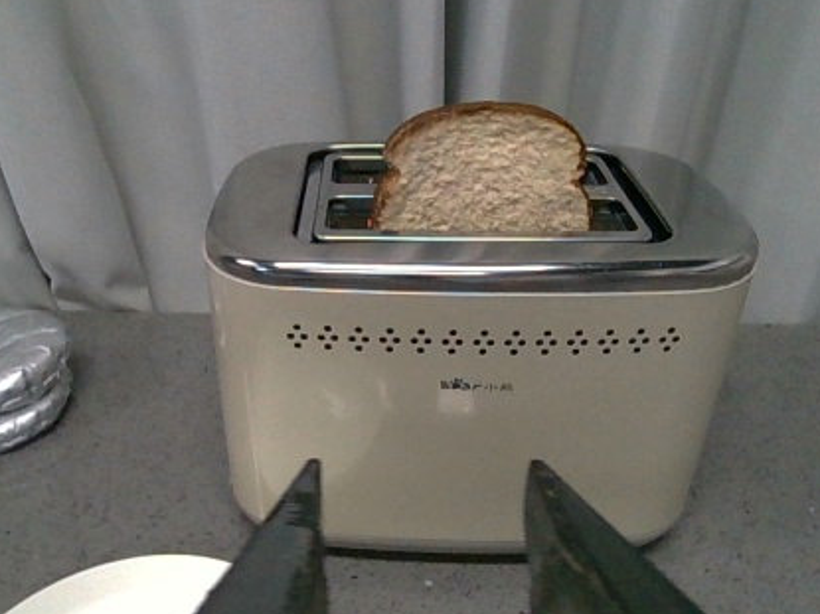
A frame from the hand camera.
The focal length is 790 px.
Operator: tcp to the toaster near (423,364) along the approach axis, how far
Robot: For the fingertips to be even with the toaster near (423,364), the arm must advance 20.5 cm.
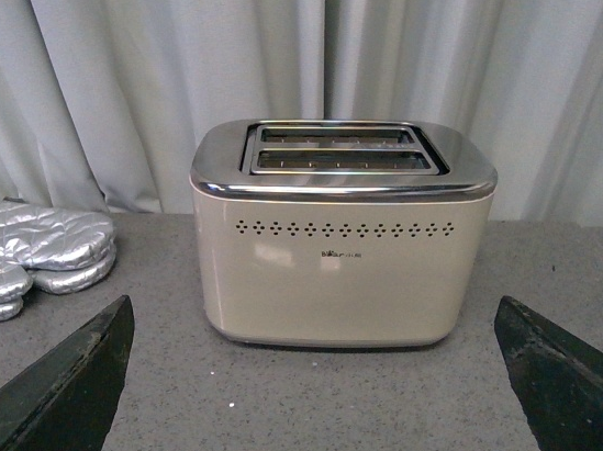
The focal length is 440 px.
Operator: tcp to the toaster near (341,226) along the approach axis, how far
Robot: For the fingertips to be even with the toaster near (341,226), the arm must advance 20.3 cm.
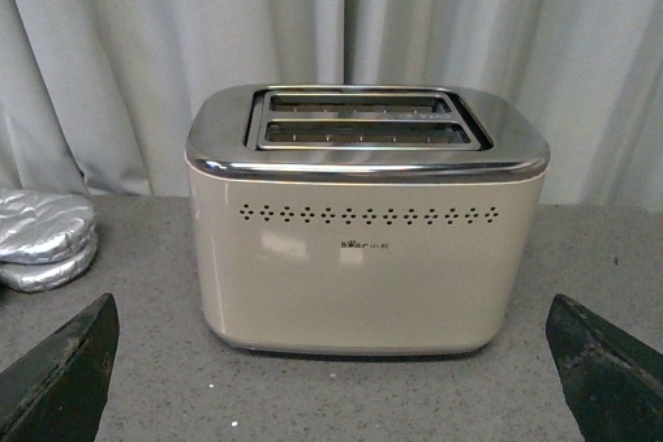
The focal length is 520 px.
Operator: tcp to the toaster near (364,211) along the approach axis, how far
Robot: For the fingertips to be even with the toaster near (364,211), the arm must advance 20.3 cm.
